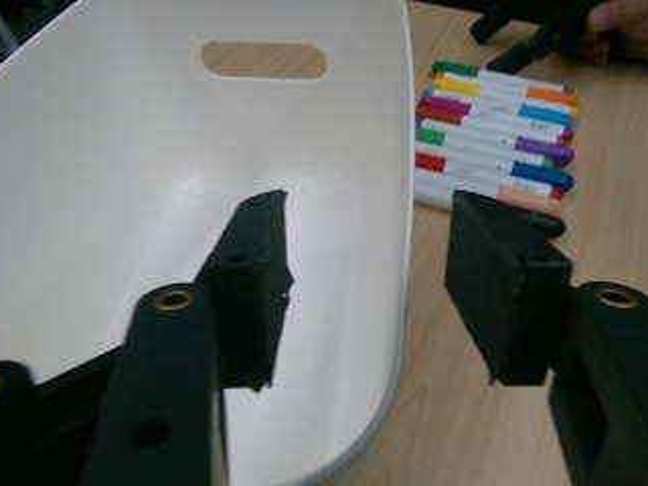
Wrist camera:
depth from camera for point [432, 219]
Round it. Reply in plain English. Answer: The range from the camera to point [432, 219] is 0.33 meters.
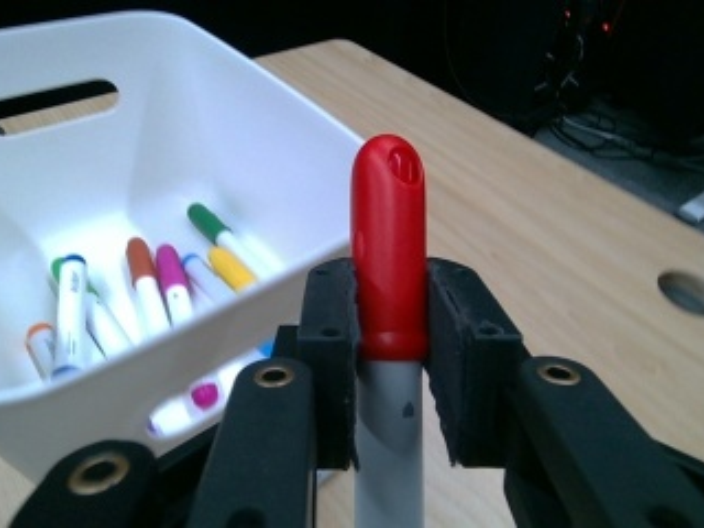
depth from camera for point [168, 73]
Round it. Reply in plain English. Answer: The range from the camera to point [168, 73] is 0.33 meters.
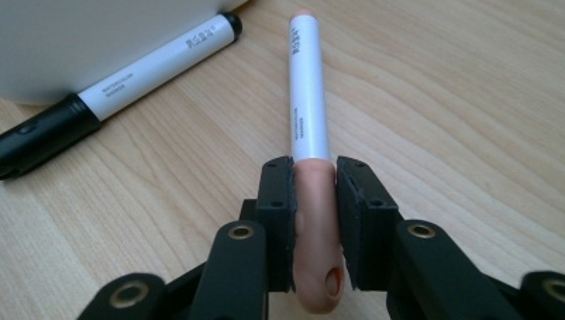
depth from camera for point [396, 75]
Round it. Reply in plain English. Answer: The range from the camera to point [396, 75] is 0.16 meters.
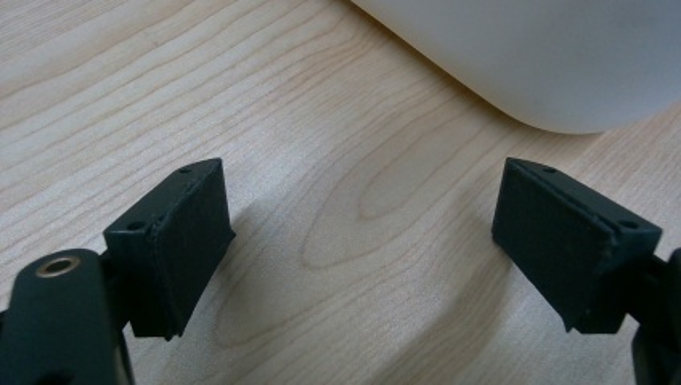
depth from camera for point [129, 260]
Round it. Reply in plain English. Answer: The range from the camera to point [129, 260] is 0.06 meters.
